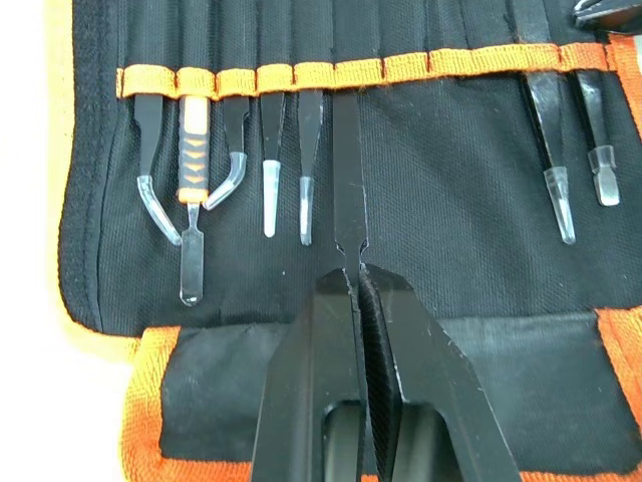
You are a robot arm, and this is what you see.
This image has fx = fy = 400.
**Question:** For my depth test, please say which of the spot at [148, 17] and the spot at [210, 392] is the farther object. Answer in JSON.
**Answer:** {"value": "spot at [148, 17]"}

